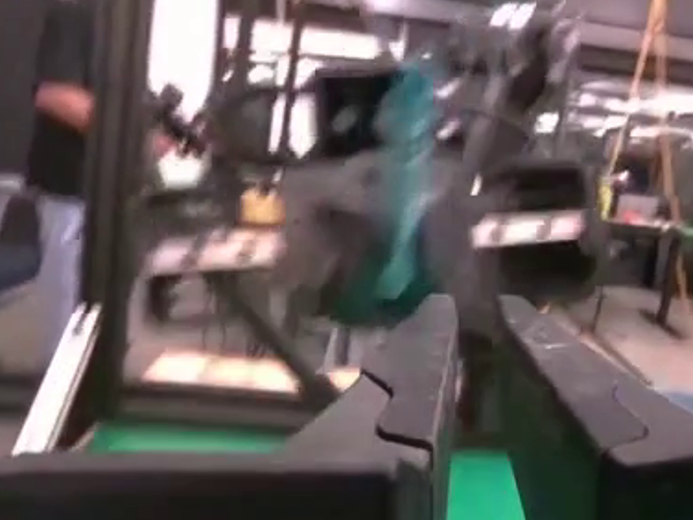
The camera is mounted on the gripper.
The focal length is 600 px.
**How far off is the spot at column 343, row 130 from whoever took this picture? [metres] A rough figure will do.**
approx. 0.26 m

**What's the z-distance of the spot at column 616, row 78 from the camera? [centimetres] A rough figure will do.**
approx. 422 cm

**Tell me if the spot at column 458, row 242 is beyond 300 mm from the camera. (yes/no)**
no

